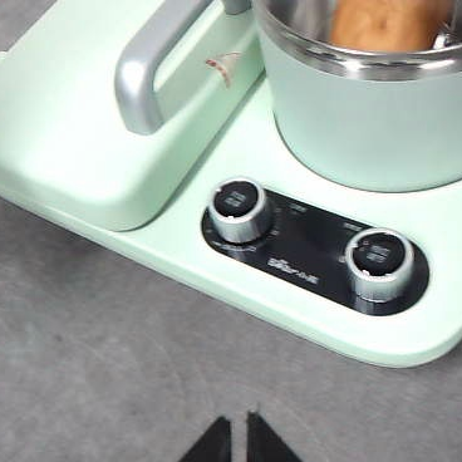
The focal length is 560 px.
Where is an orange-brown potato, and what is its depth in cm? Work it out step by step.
Pixel: (374, 25)
Edges: (333, 26), (440, 26)
Span in the image = 440 − 333 = 107 px
Actual span ≈ 5.5 cm
Depth = focal length × actual span / span in the image = 560 × 5.5 / 107 = 28.8 cm
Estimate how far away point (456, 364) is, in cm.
32.3
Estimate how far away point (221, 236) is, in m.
0.322
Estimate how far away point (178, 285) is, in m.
0.385
